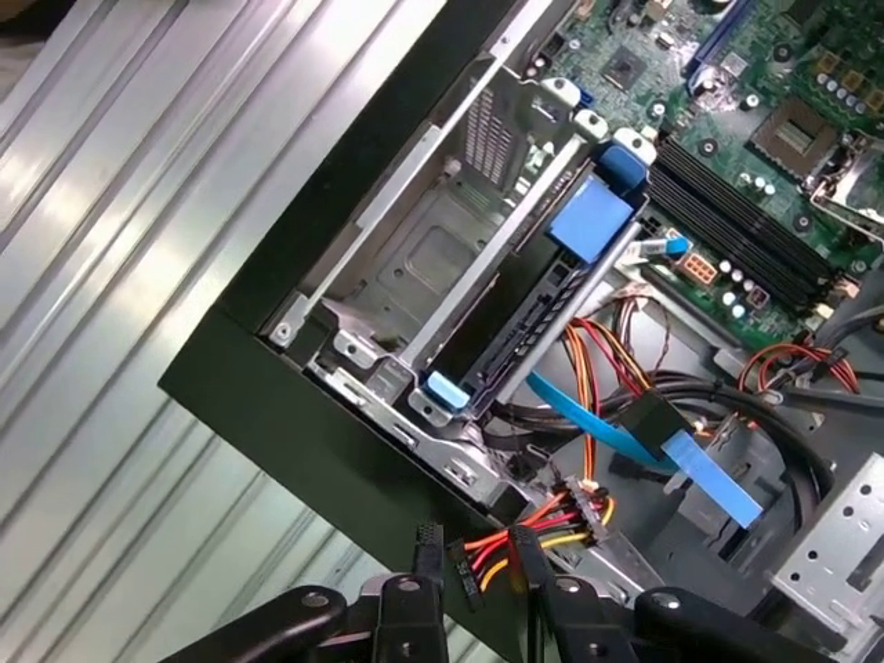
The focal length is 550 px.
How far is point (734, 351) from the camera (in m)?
0.354
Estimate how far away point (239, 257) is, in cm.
36.9
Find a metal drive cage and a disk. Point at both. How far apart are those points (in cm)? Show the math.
Metal drive cage: pixel (415, 256), depth ≈ 36.2 cm
Disk: pixel (539, 310), depth ≈ 21.0 cm
Difference across the image ≈ 7.0 cm
Depth difference = 36.2 - 21.0 = 15.2 cm
Total distance = sqrt(difference across the image^2 + depth difference^2) = sqrt(7.0^2 + 15.2^2) = 16.7 cm
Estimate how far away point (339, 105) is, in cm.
36.6
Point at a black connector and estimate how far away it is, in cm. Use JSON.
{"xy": [463, 571], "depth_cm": 17.6}
